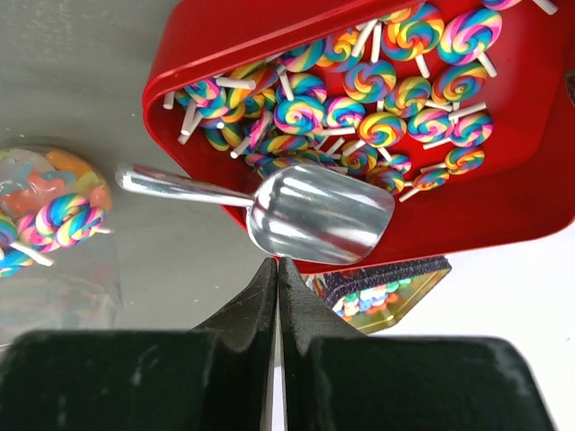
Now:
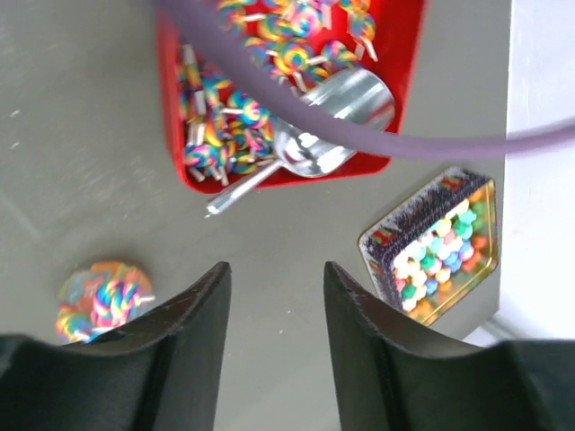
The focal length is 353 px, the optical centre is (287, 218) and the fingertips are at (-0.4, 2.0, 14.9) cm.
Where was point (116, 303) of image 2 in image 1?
[70, 228]
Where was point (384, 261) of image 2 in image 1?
[336, 292]
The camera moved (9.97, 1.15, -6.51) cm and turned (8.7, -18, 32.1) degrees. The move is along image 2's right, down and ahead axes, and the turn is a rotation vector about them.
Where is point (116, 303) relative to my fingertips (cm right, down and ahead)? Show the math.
Same point in image 1: (70, 228)
Lens distortion: small
Corrected for the turn = (70, 228) rotated by (-8.7, 18, -32.1) degrees = (240, 352)
Parallax in x = 240 − 116 = 124 px
Pixels from centre = 240 − 287 = -47 px
Depth = (focal length × move right − pixels from centre × move ahead) ÷ parallax = (353 × 9.97 − (-47) × (-6.51)) ÷ 124 = (3519.41 − 305.97) ÷ 124 = 3213.44 ÷ 124 = 25.9 cm
Right of the camera ≈ -12.7 cm
Down from the camera ≈ 6.3 cm
From the fingertips = (right, down, depth) − fingertips = (-12.7, 6.3, 25.9) − (-0.4, 2.0, 14.9) = (-12.3, 4.3, 11.0) cm
Would closing now pinch that exact spot? no
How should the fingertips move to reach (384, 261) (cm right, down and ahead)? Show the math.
Same point in image 1: (336, 292)
Lens distortion: small
Corrected for the turn = (336, 292) rotated by (-8.7, 18, -32.1) degrees = (512, 282)
Parallax in x = 512 − 384 = 128 px
Pixels from centre = 512 − 287 = 225 px
Depth = (focal length × move right − pixels from centre × move ahead) ÷ parallax = (353 × 9.97 − 225 × (-6.51)) ÷ 128 = (3519.41 − (-1464.75)) ÷ 128 = 4984.16 ÷ 128 = 38.9 cm
Right of the camera = (x − centre x) × depth ÷ focal length = (384 − 287) × 38.9 ÷ 353 = 10.7 cm
Down from the camera = (y − centre y) × depth ÷ focal length = (261 − 218) × 38.9 ÷ 353 = 4.7 cm
From the fingertips = (right, down, depth) − fingertips = (10.7, 4.7, 38.9) − (-0.4, 2.0, 14.9) = (11.1, 2.7, 24.0) cm
Would closing now pinch that exact spot? no
